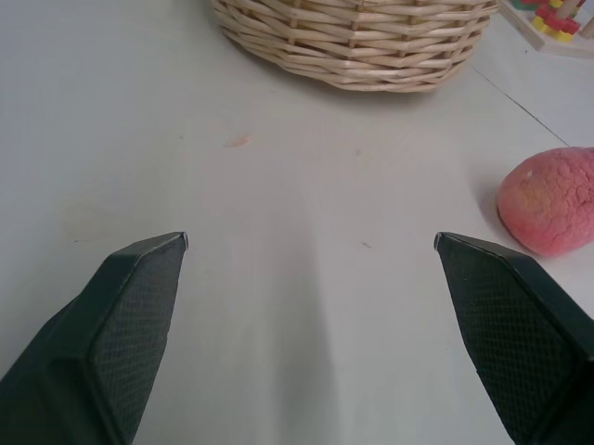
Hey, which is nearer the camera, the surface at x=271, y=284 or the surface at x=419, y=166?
the surface at x=271, y=284
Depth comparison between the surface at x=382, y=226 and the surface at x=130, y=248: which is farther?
the surface at x=382, y=226
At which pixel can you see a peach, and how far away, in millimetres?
x=549, y=198, 189 millimetres
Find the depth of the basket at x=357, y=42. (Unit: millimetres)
205 millimetres
